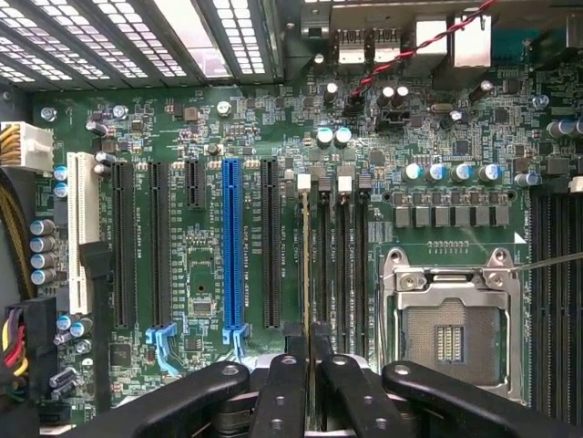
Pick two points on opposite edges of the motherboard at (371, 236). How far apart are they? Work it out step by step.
True size: about 27.3 cm
Edge pixels: (56, 236), (552, 236)
Apparent size = 552 - 56 = 496 px
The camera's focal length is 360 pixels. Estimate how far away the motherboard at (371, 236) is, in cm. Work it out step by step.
Distance = focal length * true size / apparent size = 360 * 27.3 / 496 = 19.8 cm
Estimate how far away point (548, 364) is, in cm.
19.0
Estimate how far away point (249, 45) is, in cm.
15.6
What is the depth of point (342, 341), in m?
0.194
